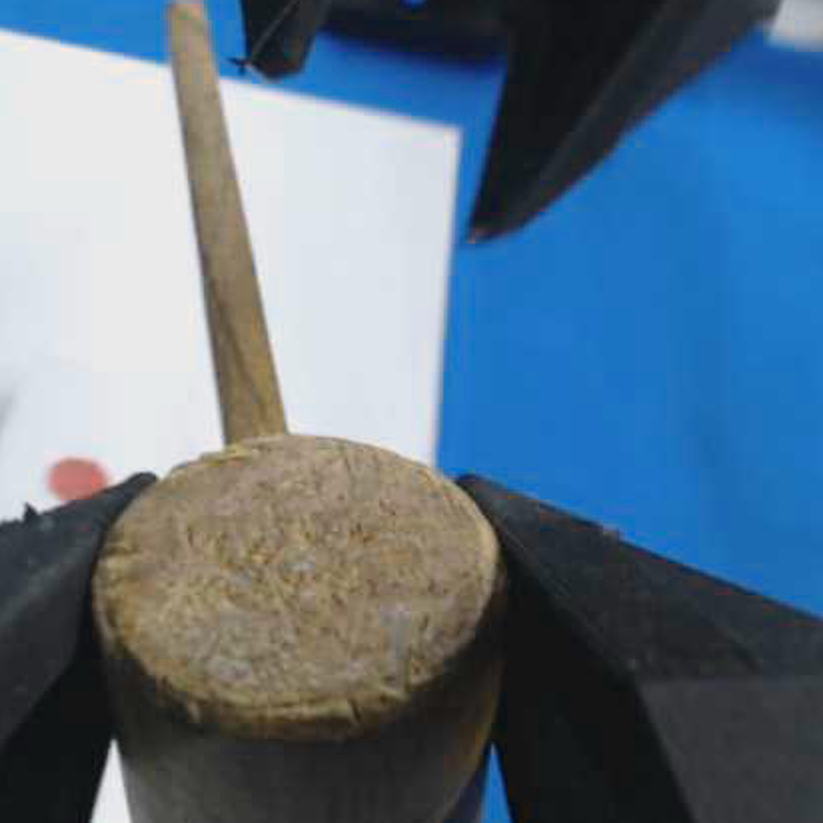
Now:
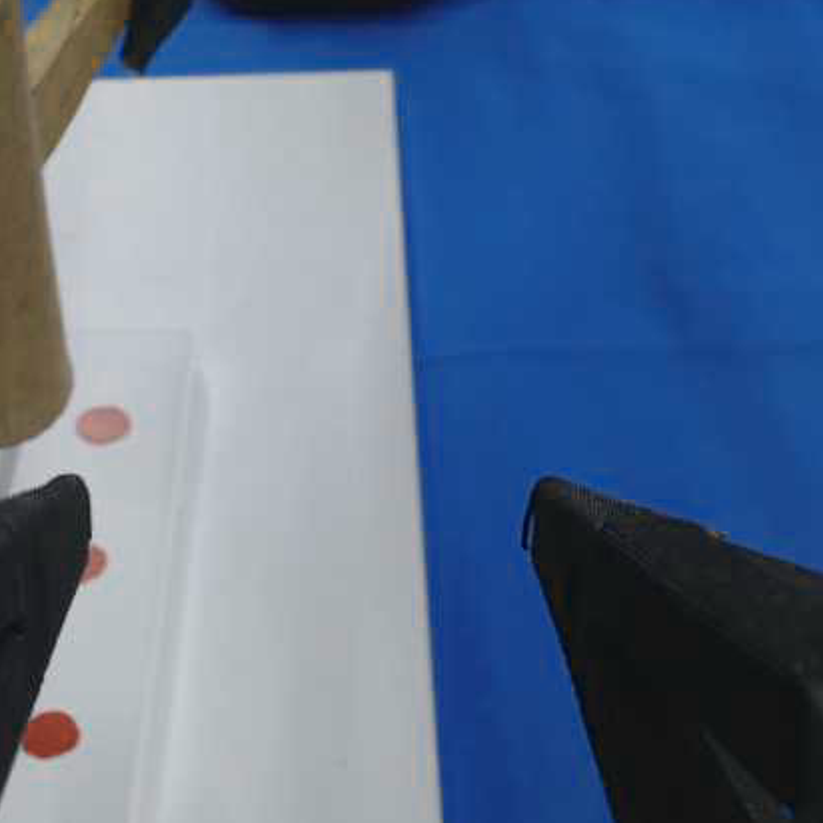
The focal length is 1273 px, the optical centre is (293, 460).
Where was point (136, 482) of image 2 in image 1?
hidden
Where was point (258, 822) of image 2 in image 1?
out of view
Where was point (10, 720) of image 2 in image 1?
on the gripper
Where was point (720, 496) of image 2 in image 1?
hidden
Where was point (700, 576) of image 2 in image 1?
on the gripper
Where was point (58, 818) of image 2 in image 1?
out of view
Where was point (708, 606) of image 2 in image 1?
on the gripper
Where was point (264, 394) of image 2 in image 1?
hidden
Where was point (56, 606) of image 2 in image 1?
on the gripper
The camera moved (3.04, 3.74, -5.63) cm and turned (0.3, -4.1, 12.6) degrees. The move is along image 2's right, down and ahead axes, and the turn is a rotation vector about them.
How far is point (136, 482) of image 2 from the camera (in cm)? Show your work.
In image 1: hidden, so can't triangulate
Depth by eye ≈ 43.1 cm
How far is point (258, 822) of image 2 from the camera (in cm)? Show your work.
In image 1: out of view, so can't triangulate
Depth by eye ≈ 36.7 cm
